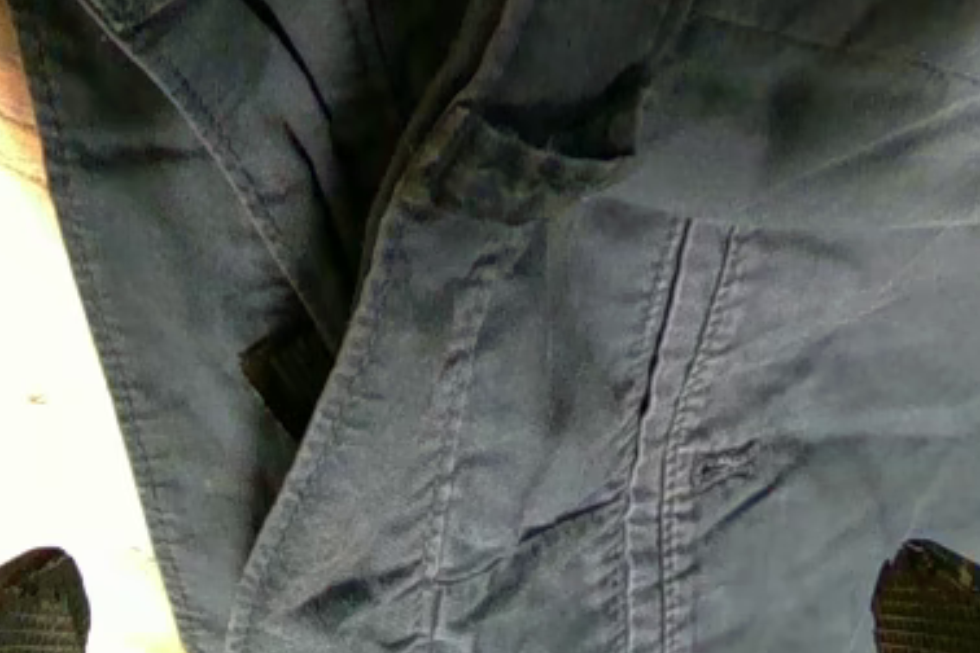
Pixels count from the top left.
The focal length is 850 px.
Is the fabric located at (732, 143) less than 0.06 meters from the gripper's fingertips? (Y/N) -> N
